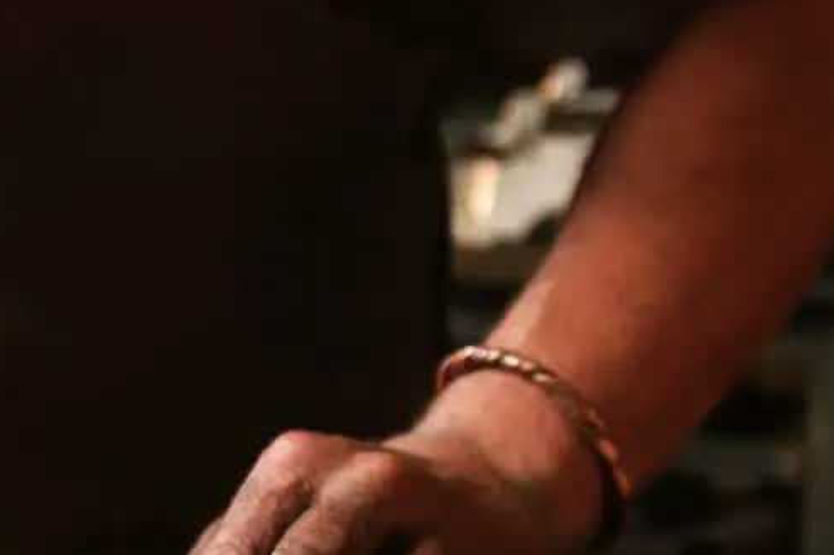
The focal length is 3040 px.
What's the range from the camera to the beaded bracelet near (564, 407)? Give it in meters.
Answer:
1.033 m
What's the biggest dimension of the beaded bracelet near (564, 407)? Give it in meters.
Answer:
0.075 m
